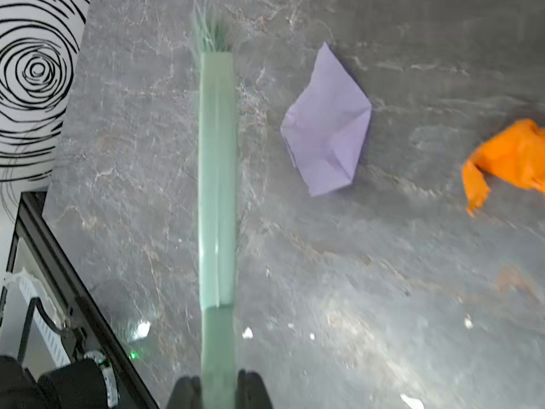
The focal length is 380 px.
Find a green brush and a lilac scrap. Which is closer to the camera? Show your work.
Green brush: pixel (218, 192), depth ≈ 9.4 cm
Lilac scrap: pixel (329, 127), depth ≈ 24.5 cm
Compare the depths: 9.4 < 24.5
Closer to the camera: green brush
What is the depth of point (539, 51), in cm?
17.5
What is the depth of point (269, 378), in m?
0.277
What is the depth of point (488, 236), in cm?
18.8
